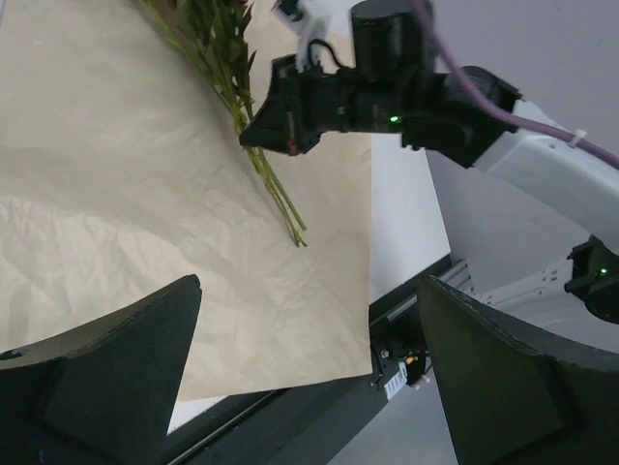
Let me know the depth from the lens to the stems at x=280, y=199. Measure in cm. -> 53.5cm
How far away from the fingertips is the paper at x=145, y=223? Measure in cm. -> 31.2cm
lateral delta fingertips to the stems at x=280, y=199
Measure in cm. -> left: 4.2cm
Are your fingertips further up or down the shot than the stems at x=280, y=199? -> down
